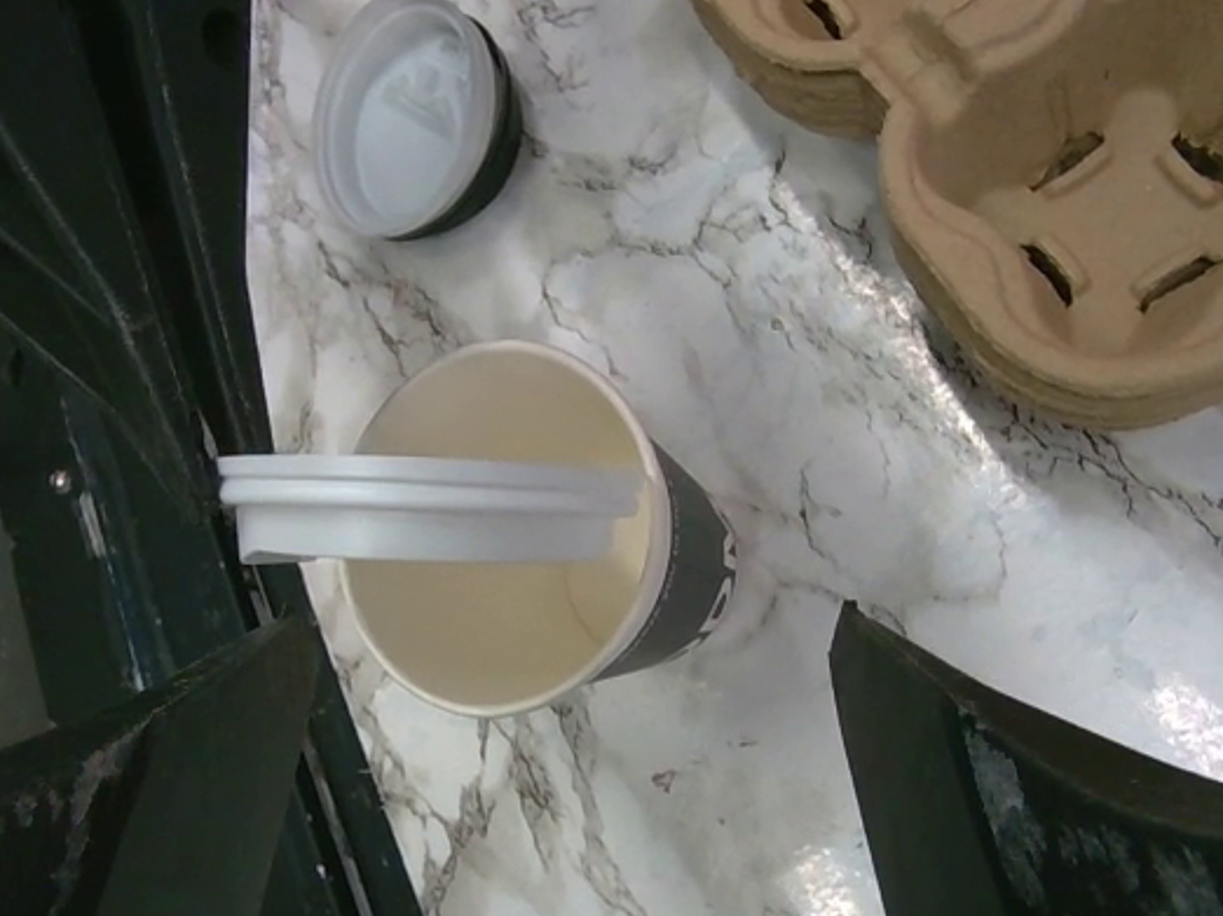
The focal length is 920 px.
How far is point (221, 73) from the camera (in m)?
0.156
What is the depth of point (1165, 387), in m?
0.196
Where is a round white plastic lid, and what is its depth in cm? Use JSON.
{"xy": [404, 113], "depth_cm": 36.1}
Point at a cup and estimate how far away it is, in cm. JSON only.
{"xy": [488, 640], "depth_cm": 25.4}
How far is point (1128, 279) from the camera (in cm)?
23.8
